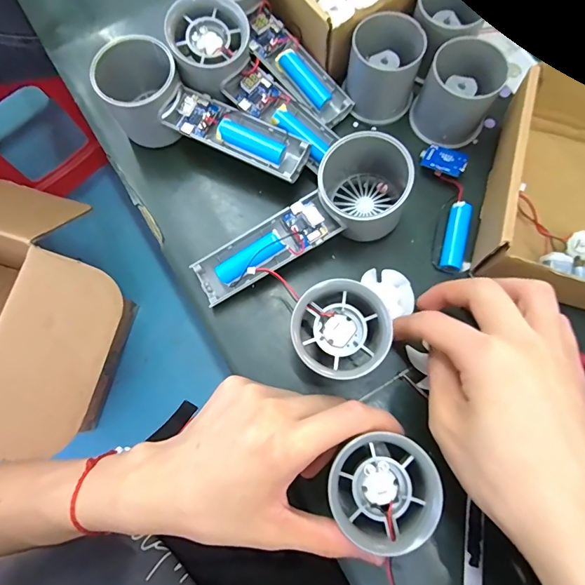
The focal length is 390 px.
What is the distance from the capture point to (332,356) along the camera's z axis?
227 millimetres

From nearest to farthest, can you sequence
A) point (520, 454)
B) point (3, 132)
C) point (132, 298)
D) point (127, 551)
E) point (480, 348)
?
point (520, 454) → point (480, 348) → point (127, 551) → point (132, 298) → point (3, 132)

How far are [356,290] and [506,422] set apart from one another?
101mm

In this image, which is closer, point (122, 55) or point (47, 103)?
point (122, 55)

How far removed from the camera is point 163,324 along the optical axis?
104.2 cm

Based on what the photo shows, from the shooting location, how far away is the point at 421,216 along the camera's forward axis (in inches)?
11.88

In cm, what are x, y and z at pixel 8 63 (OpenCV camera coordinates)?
(-47.2, -38.1, 65.0)

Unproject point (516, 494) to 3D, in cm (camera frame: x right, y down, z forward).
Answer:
(9.5, 8.6, 16.6)

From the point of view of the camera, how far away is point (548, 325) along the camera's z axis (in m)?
0.200

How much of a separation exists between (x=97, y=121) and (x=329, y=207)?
219 mm

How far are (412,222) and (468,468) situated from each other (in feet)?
0.601

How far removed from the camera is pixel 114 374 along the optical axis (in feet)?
3.282

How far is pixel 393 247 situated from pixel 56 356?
1.907 ft

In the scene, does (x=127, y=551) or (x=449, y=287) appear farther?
(x=127, y=551)

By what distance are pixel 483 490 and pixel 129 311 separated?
987mm

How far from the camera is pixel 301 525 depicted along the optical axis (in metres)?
0.208

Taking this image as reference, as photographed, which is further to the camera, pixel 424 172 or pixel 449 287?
pixel 424 172

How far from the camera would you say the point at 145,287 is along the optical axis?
1.051m

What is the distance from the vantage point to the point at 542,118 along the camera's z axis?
0.296 meters

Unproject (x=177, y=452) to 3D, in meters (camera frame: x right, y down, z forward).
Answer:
(-0.066, 0.092, 0.225)

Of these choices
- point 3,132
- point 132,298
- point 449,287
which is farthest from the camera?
point 3,132

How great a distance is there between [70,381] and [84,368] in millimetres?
27

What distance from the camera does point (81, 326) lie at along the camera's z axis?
0.652 meters
